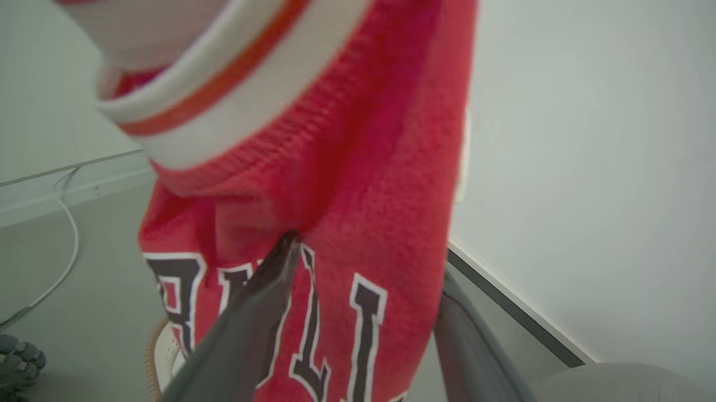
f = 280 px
- Between the surface at x=107, y=252 and the surface at x=539, y=218, which is at greater depth?
- The farther one is the surface at x=539, y=218.
- Which of the surface at x=569, y=285 and the surface at x=589, y=16 is at the greater distance from the camera?
- Probably the surface at x=569, y=285.
- What's the distance from my viewpoint to the surface at x=640, y=323? Report lengths in cm.
- It's roughly 48.7cm from the lens.
